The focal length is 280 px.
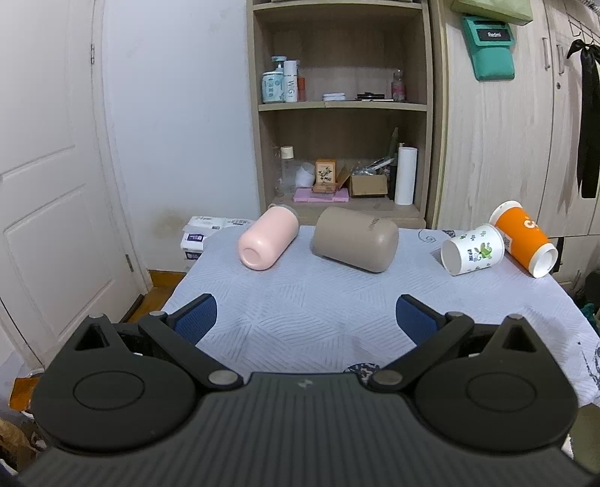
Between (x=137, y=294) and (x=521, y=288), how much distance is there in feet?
5.35

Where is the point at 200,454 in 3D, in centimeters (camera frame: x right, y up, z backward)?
(-1.9, -4.0, -3.5)

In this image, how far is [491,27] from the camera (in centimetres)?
42.9

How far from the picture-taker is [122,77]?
0.97 meters

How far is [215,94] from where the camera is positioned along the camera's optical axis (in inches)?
39.91

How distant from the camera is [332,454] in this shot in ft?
0.12

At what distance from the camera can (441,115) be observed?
24.15 inches

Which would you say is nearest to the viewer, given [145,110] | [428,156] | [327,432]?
[327,432]

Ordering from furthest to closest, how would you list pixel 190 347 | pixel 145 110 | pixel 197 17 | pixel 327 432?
1. pixel 145 110
2. pixel 197 17
3. pixel 190 347
4. pixel 327 432

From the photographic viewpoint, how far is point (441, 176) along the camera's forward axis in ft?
2.22

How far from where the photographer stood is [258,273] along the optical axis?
1.287 ft

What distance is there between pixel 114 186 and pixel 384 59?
1.34 m

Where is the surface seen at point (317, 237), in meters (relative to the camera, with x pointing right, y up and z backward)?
(0.019, -0.011, -0.397)

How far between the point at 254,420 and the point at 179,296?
1.117 ft

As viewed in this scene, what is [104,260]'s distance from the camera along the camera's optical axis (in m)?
1.10

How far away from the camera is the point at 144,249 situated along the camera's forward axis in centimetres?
137.9

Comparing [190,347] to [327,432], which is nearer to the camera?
[327,432]

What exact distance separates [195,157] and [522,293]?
48.14 inches

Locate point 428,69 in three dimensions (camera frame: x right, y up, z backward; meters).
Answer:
(0.333, 0.430, -0.605)

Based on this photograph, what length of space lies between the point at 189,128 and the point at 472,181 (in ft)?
3.58

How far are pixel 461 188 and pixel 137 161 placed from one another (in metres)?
1.35

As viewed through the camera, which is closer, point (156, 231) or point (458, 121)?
point (458, 121)

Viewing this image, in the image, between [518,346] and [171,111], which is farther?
[171,111]
